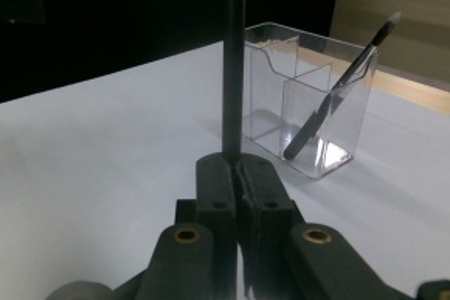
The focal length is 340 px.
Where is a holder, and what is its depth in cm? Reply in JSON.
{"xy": [298, 61], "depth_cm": 31.6}
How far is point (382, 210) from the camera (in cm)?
25.8
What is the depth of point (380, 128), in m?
0.348
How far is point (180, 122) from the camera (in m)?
0.395
